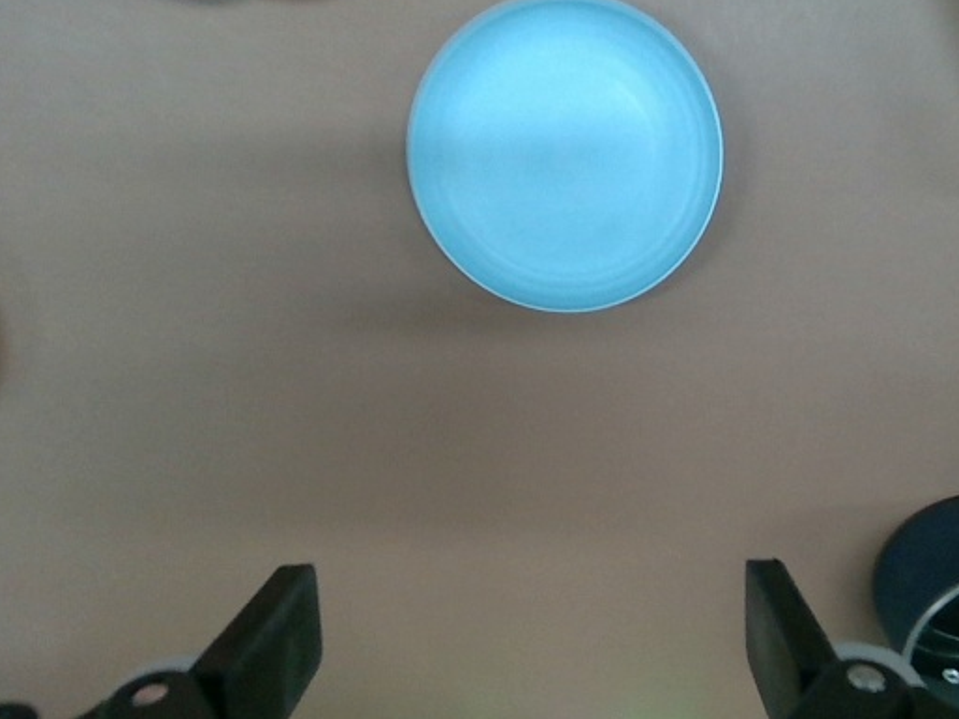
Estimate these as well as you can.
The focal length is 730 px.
(1) my fingertips and the blue plate located at (567, 137), less than 87 centimeters apart?
A. No
B. Yes
Solution: B.
